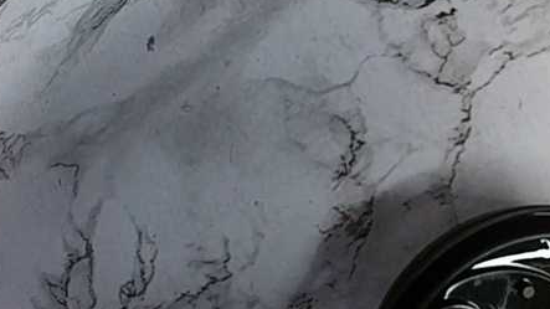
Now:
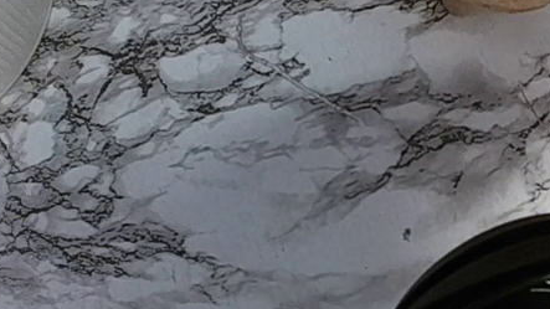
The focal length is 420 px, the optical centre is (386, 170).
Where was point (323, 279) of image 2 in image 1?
[79, 121]
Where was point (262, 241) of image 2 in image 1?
[32, 100]
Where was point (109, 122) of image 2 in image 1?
out of view
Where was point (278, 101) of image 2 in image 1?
out of view
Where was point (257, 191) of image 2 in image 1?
[28, 55]
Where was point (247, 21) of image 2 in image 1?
out of view
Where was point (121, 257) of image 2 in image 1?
out of view
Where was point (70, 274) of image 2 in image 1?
out of view
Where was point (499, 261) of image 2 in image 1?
on the gripper
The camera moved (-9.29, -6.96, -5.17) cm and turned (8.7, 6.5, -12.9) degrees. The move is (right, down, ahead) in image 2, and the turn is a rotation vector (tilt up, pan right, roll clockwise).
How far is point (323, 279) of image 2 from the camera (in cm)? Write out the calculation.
Match in image 1: (79, 121)
Lens distortion: too large to triangulate
Estimated depth ≈ 16.4 cm
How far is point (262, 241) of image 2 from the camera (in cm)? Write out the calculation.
Match in image 1: (32, 100)
Lens distortion: too large to triangulate
Estimated depth ≈ 16.2 cm
